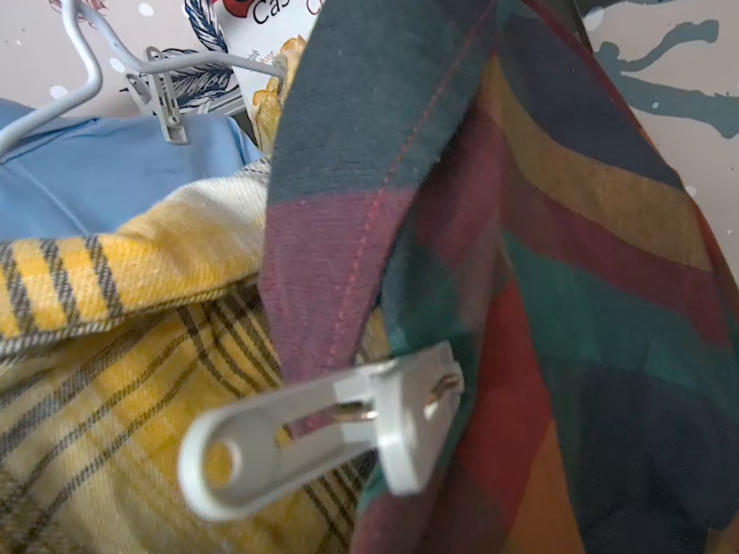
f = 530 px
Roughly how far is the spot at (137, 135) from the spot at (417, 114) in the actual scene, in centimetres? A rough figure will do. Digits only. 30
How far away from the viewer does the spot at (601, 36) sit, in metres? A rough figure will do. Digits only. 0.48
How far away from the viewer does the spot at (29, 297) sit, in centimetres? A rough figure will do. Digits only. 12
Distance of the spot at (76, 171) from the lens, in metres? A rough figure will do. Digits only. 0.32
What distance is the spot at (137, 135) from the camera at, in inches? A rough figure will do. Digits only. 14
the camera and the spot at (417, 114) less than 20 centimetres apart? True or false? True.
